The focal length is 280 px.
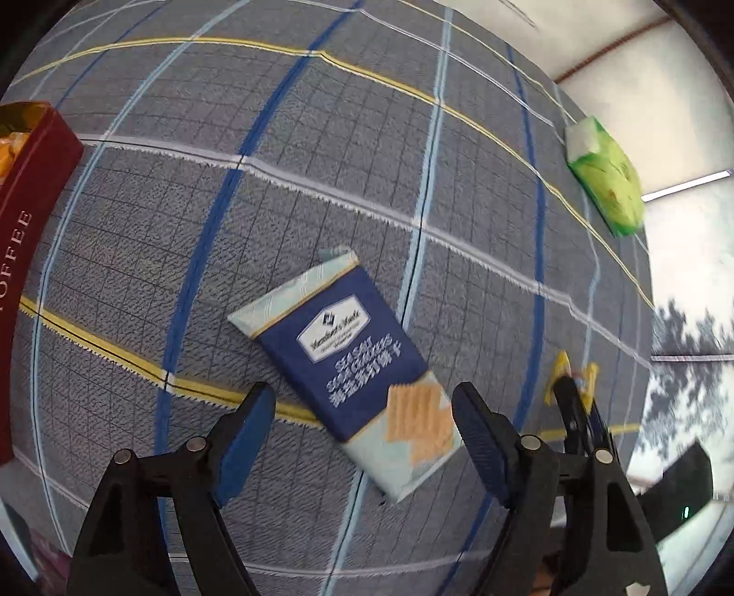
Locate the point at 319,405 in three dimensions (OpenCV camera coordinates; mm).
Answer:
(-18, 38, 109)

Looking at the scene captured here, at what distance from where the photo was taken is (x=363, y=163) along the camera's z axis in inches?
5.47

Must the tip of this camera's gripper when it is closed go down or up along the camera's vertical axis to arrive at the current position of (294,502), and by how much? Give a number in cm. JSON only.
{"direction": "down", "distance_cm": 6.1}

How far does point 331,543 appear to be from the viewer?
11.9cm

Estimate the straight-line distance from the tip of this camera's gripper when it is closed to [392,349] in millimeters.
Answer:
24

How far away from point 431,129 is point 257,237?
135 millimetres

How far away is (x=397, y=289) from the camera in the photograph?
140 mm

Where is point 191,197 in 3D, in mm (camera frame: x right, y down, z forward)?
(-83, -55, 109)

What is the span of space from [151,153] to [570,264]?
1.039 feet

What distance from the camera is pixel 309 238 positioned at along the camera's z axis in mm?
127

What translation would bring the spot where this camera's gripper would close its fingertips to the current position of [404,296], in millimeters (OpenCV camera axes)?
(20, -42, 11)

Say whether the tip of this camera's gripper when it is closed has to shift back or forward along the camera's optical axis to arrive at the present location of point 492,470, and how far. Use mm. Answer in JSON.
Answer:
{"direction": "back", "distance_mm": 66}

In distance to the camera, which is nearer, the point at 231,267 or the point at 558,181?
the point at 231,267

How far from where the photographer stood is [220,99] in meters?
0.11

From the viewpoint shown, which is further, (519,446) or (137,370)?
(137,370)

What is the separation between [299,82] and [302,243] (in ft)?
0.37

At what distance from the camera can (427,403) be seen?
0.12 m

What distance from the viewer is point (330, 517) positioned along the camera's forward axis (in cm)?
12.0

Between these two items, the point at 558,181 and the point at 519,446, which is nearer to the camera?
the point at 519,446

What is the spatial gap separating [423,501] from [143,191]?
0.23 metres

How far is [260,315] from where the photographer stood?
0.339 ft

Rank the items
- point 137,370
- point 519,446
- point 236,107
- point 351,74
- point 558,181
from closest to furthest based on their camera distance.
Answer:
point 519,446 < point 137,370 < point 236,107 < point 351,74 < point 558,181

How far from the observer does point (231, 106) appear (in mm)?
115

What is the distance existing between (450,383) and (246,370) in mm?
106

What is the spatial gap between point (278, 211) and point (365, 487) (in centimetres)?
14.6

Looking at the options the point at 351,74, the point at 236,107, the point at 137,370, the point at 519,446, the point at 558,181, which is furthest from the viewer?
the point at 558,181

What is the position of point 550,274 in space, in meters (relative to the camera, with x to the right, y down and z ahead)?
(0.147, -0.030, 0.188)
